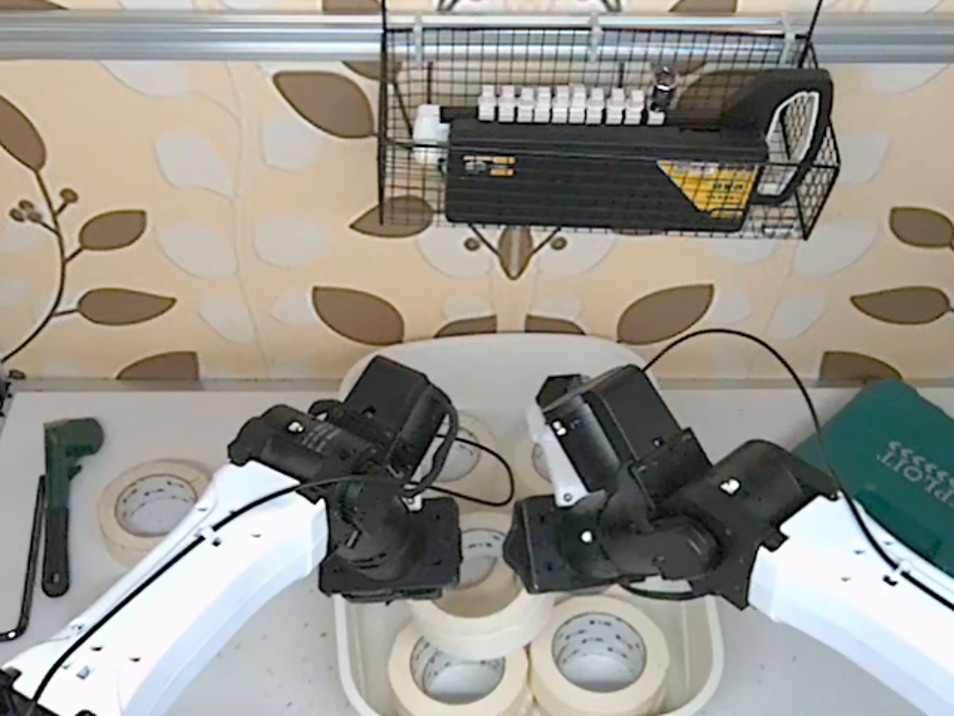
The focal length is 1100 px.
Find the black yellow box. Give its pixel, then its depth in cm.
(712, 157), 85.5 cm
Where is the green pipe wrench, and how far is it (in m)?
(69, 439), 1.168 m
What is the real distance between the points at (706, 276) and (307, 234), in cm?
42.1
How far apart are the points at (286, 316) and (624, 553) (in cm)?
64.2
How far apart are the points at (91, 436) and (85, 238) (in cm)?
20.7
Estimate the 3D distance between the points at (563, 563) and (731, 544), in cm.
18.1
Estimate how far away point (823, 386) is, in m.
1.27
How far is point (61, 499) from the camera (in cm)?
113.2
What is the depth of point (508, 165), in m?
0.85
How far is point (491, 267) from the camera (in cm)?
114.9
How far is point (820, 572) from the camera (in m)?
0.55
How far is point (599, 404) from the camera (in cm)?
63.1
